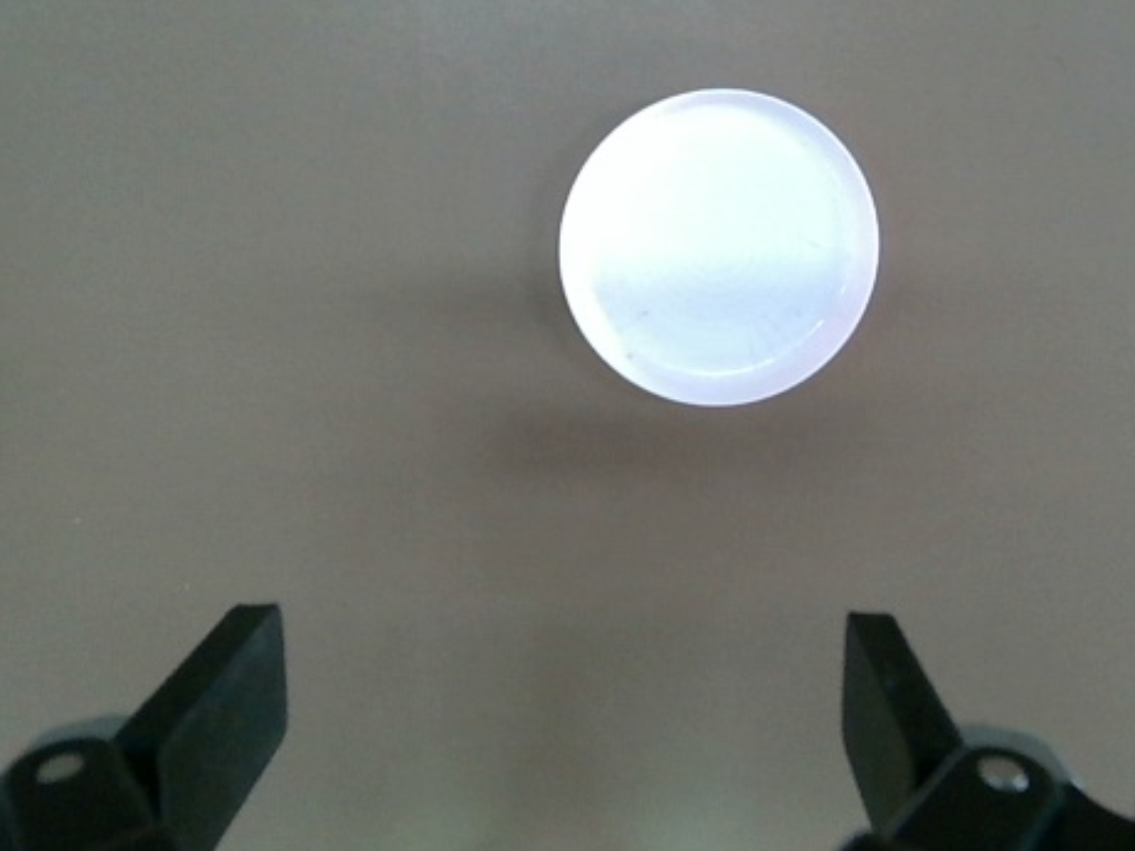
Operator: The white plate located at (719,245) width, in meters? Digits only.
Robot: 0.18
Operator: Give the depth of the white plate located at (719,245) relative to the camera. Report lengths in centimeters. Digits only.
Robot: 57
